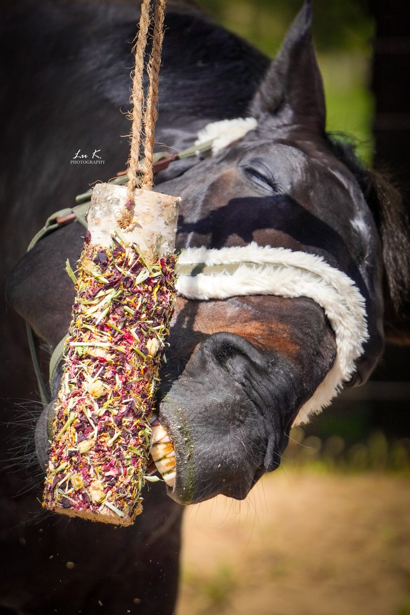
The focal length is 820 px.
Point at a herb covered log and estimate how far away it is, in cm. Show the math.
Pixel: (112, 358)
Edges: (93, 518), (139, 191)
Size in the image = sqrt((139 - 93)**2 + (518 - 191)**2) = 330 px
True size ~ 31.3 cm
Distance from the camera = focal length * true size / size in the image = 820 * 31.3 / 330 = 77.8 cm
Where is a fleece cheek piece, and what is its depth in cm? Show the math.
Pixel: (289, 285)
Edges: (189, 248), (362, 347)
Size in the image = sqrt((362 - 189)**2 + (347 - 248)**2) = 199 px
True size ~ 23.7 cm
Distance from the camera = focal length * true size / size in the image = 820 * 23.7 / 199 = 97.7 cm
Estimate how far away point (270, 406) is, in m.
0.853
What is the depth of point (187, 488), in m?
0.801
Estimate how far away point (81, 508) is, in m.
0.762
